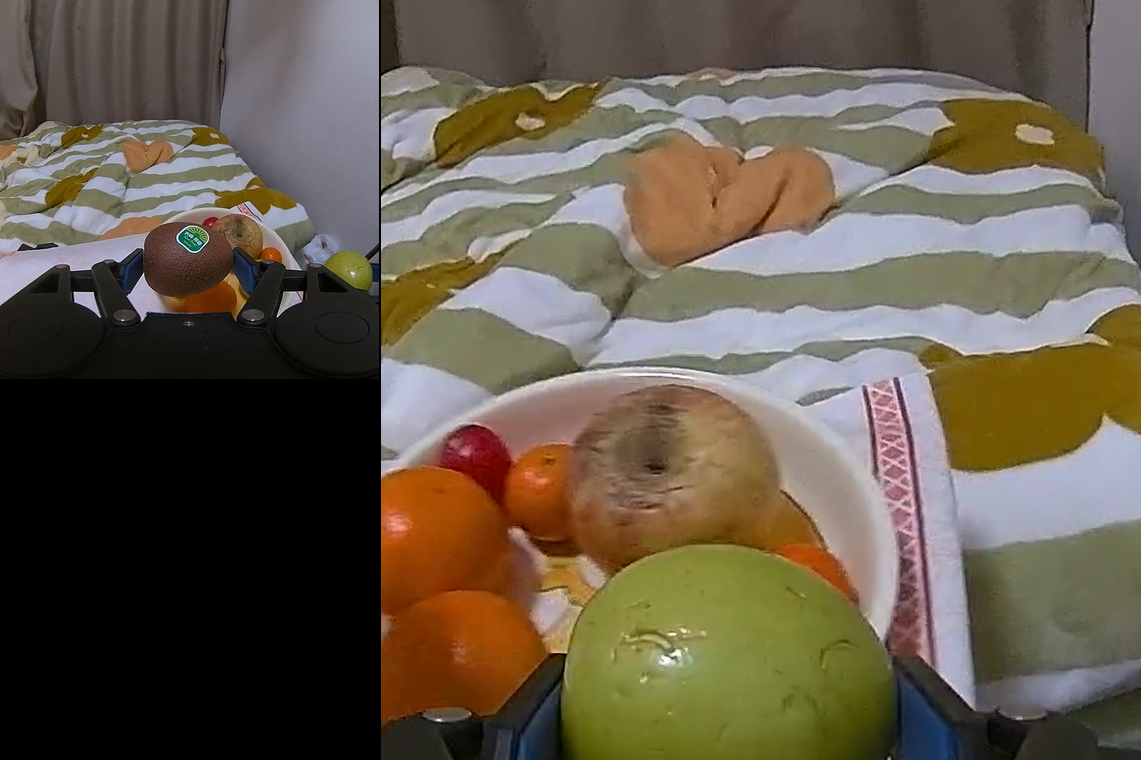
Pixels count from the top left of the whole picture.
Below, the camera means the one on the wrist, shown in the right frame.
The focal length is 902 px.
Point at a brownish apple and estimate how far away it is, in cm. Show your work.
Position in the image: (673, 474)
Edges: (565, 490), (776, 455)
Size in pixels = √((776 − 565)² + (490 − 455)²) = 214 px
Physical size ≈ 6.9 cm
Depth = focal length × physical size ÷ size in pixels = 902 × 6.9 ÷ 214 = 29.1 cm
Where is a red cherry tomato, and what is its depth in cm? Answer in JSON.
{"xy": [475, 450], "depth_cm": 33.3}
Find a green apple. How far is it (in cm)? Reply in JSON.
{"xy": [728, 707], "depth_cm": 10.9}
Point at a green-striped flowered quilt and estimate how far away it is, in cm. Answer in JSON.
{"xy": [536, 239], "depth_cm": 80.4}
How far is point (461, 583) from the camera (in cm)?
28.8
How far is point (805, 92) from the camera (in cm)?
113.3
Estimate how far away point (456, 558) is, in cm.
28.7
